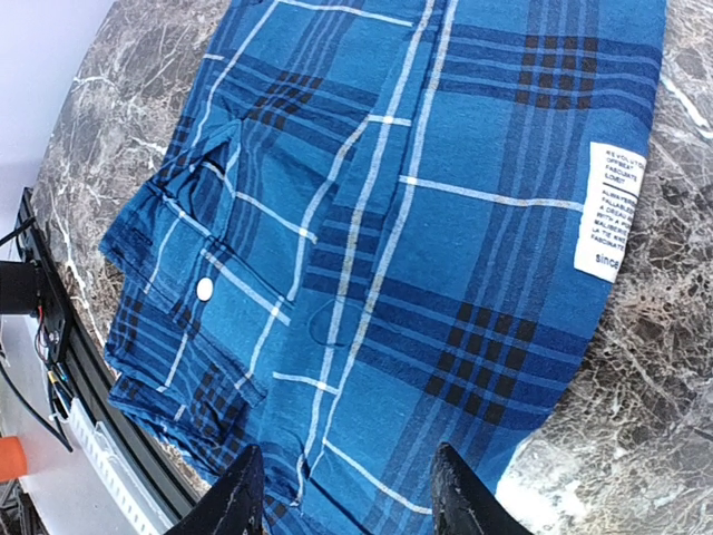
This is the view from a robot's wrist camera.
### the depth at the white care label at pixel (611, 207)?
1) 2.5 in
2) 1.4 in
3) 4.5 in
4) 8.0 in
3

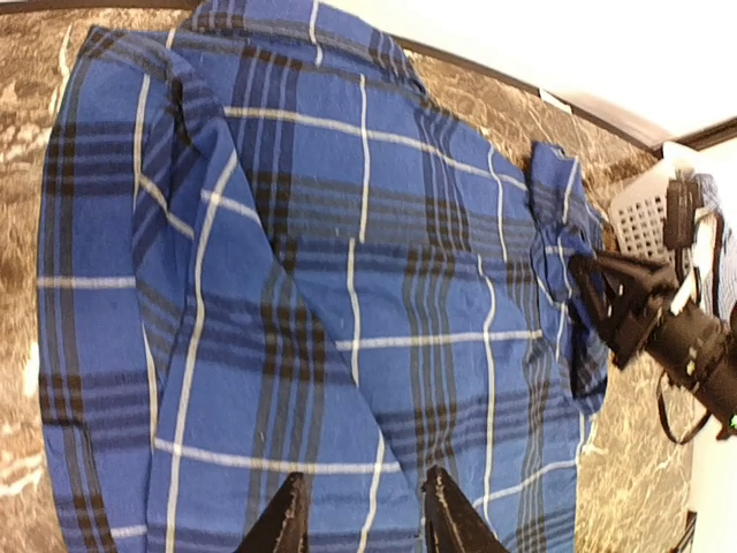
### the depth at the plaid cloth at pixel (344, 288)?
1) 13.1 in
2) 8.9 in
2

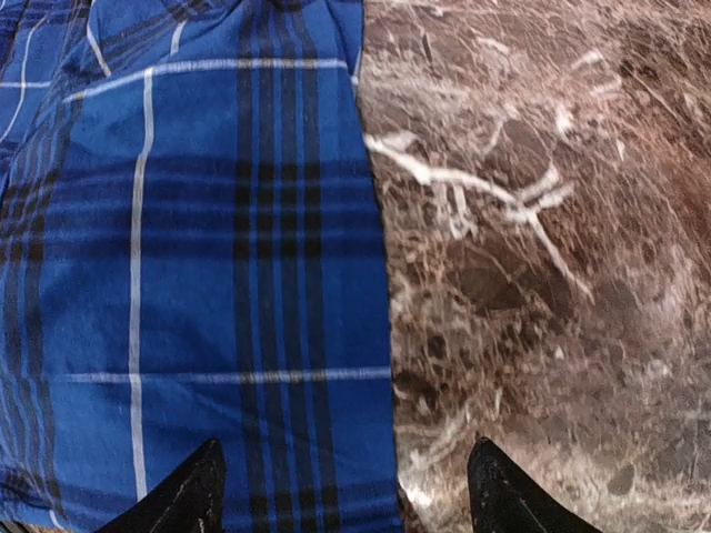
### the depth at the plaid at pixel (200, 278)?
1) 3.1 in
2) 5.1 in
2

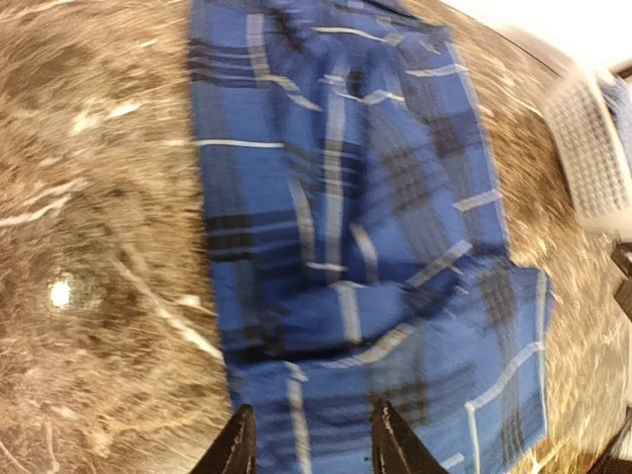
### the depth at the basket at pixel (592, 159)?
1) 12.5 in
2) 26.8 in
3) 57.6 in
1

